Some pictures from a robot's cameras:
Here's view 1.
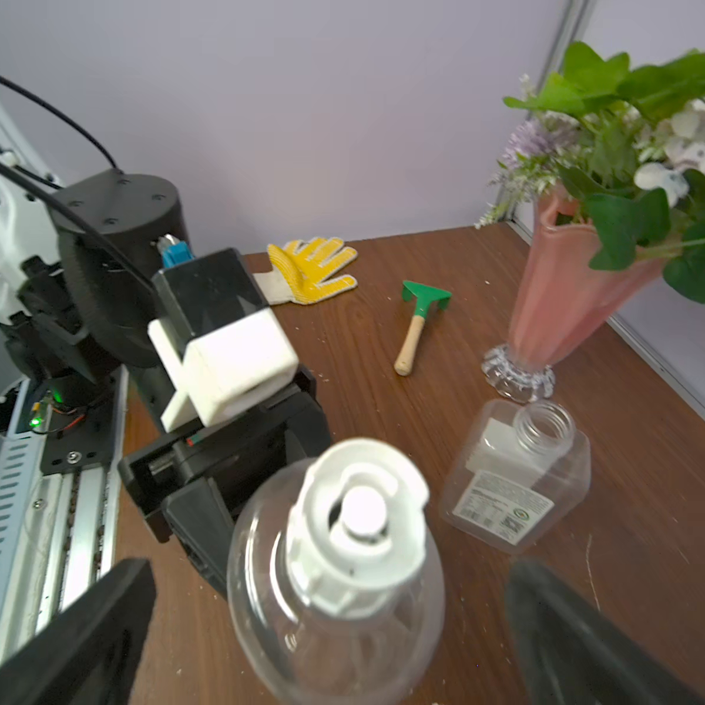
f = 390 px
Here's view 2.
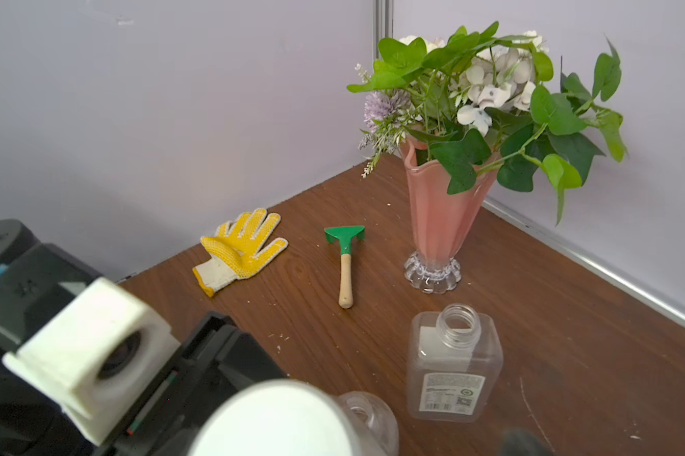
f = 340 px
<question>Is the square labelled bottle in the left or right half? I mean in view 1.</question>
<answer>Right</answer>
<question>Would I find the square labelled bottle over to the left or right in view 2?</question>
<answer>Right</answer>
